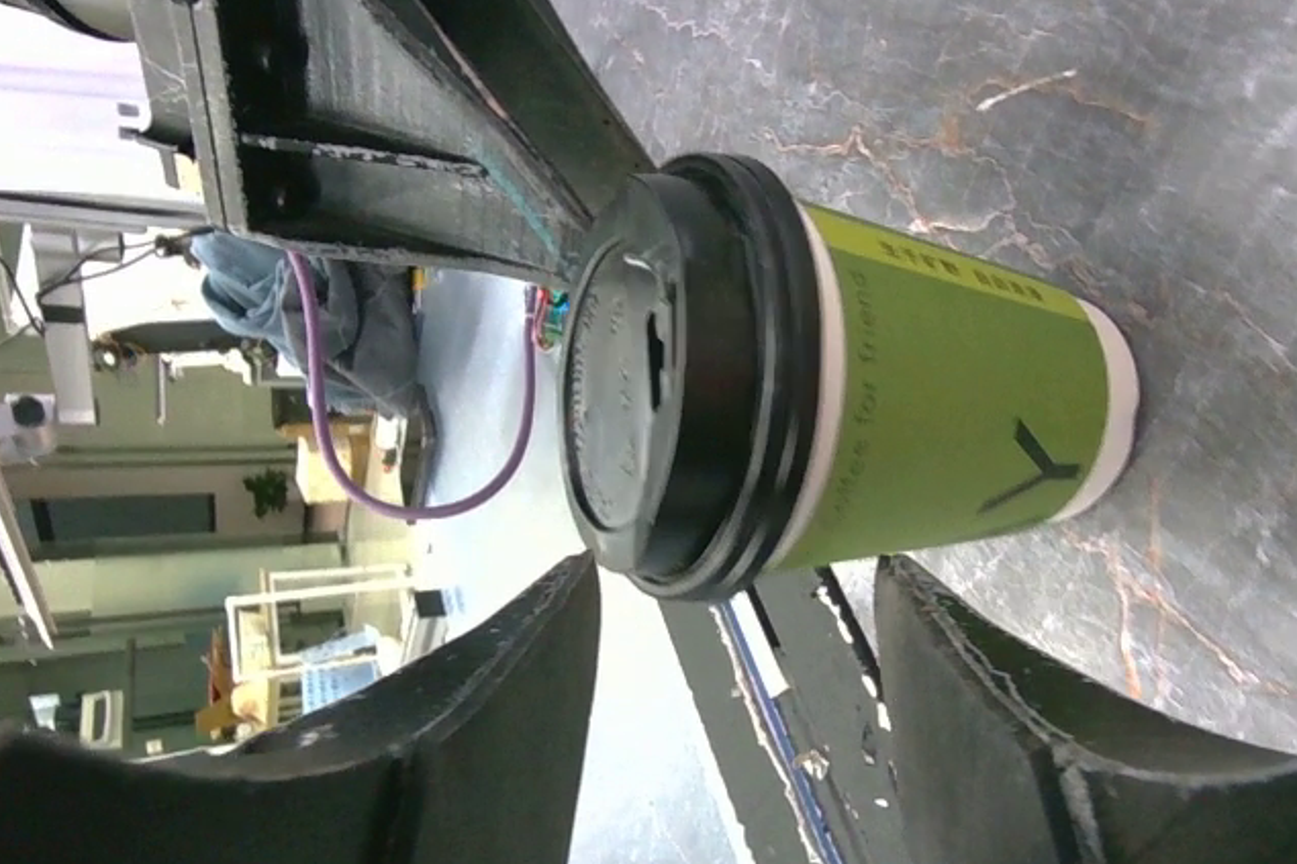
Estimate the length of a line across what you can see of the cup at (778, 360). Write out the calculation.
Physical span ~ 11.8 cm
Edge pixels: (562, 410), (1066, 294)
Span in the image = sqrt((1066 - 562)**2 + (410 - 294)**2) = 517 px
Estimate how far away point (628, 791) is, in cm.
47.0
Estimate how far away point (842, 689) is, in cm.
31.2
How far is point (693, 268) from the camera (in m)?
0.14
